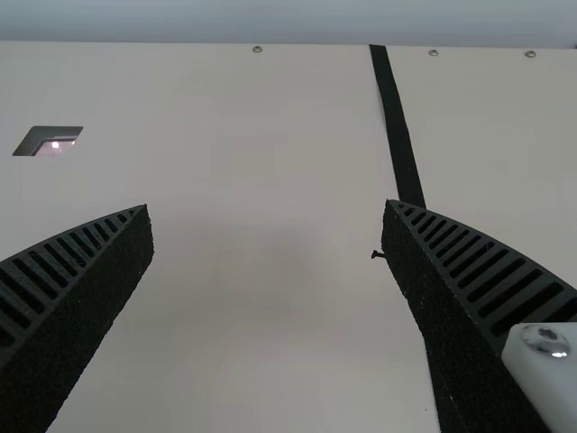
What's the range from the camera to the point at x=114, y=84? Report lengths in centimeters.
It's 47.1 cm away.
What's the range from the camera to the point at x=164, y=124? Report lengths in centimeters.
It's 41.9 cm away.
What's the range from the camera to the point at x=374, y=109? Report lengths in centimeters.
It's 43.5 cm away.
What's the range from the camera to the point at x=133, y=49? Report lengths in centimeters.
It's 52.7 cm away.
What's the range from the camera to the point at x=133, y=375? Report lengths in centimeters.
It's 25.3 cm away.
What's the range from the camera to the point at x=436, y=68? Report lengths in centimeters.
It's 48.8 cm away.
